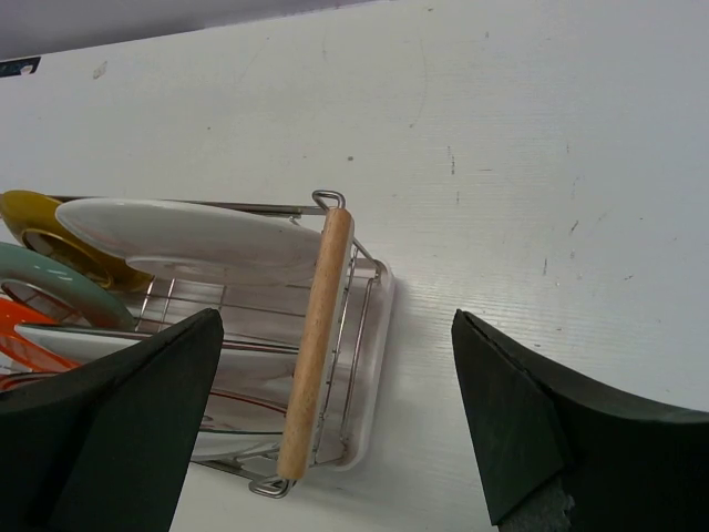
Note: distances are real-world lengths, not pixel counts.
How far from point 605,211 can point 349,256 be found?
260mm

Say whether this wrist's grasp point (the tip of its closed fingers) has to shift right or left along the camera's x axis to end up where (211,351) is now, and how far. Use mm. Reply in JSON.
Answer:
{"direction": "left", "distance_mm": 40}

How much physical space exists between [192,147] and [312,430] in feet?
1.473

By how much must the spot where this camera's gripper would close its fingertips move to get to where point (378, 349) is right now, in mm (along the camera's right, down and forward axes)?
(27, 52, 236)

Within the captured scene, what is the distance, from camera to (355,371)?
38.6 cm

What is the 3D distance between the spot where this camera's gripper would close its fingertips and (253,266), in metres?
0.133

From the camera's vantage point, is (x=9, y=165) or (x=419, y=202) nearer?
(x=419, y=202)

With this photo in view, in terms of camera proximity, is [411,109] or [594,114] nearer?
[594,114]

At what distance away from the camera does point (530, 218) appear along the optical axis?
0.392m

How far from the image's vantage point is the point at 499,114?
432 millimetres

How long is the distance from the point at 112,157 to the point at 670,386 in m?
0.678

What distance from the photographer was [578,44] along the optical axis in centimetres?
42.9

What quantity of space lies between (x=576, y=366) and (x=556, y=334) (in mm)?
29

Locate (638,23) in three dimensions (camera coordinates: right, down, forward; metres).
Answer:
(0.275, -0.241, 0.416)

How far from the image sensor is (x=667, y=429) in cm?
5.0

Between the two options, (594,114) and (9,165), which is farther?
(9,165)

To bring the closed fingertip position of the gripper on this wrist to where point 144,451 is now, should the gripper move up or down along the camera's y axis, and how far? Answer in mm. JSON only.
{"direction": "down", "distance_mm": 23}

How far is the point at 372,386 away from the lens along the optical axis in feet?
1.235

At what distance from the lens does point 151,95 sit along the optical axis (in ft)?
1.990

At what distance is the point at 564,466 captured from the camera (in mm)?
73

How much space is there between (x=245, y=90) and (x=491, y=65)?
0.301 metres

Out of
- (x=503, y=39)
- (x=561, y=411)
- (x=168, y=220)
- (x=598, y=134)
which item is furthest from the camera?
(x=503, y=39)

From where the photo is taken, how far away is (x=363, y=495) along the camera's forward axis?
0.365 meters

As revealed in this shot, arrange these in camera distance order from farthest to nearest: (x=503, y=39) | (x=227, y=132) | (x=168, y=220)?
(x=227, y=132), (x=503, y=39), (x=168, y=220)

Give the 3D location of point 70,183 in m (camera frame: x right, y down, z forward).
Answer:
(-0.400, -0.125, 0.604)

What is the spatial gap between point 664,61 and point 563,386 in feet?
1.487

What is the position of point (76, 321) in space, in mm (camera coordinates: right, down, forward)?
(-257, 46, 397)
